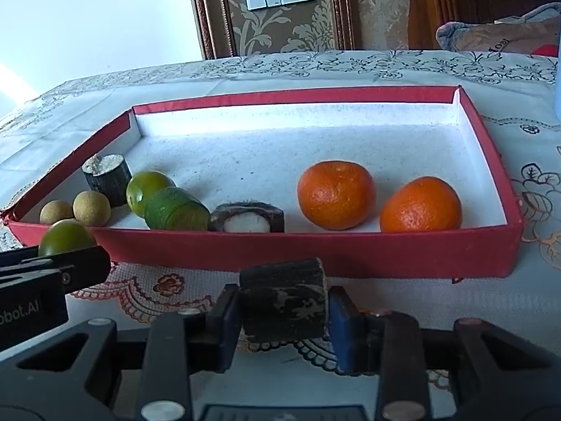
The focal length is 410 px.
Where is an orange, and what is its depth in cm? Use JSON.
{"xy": [337, 191], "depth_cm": 21.9}
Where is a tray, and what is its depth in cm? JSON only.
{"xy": [241, 147], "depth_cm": 34.7}
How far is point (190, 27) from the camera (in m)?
0.93
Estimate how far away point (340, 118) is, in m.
0.35
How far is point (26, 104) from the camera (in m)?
0.71
